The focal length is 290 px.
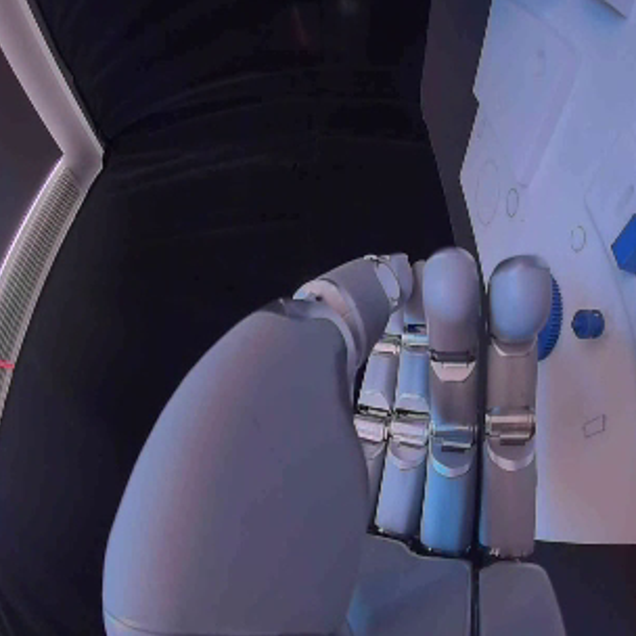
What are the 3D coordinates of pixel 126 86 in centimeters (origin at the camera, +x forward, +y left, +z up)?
(103.3, 89.9, 91.5)

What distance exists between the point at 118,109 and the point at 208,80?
19.56 inches

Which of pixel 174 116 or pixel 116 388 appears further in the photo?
pixel 174 116

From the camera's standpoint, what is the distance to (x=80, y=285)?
90.8 cm

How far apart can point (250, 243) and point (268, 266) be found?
0.319ft

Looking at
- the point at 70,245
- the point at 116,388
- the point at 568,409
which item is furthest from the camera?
the point at 70,245

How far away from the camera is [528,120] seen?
0.583 feet

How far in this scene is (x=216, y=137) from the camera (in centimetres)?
103.8

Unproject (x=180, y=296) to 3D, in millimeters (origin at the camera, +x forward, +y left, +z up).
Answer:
(808, 414, 61)

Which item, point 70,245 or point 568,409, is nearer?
point 568,409

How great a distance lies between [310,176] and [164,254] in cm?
52.6

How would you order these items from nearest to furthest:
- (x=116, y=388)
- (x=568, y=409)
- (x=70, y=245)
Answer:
(x=568, y=409) < (x=116, y=388) < (x=70, y=245)

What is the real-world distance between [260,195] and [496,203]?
0.77 metres

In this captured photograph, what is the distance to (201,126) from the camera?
107.8cm

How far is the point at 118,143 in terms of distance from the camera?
116.2 cm

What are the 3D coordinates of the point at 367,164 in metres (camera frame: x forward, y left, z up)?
(0.889, -0.159, 0.408)

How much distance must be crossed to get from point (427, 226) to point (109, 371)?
104.0 cm

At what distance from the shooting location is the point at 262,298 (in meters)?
0.75

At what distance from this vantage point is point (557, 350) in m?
0.17

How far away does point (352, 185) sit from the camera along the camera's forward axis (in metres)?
0.86

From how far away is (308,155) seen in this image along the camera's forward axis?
0.93 metres

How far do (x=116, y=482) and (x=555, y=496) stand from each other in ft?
3.11

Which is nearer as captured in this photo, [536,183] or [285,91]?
[536,183]
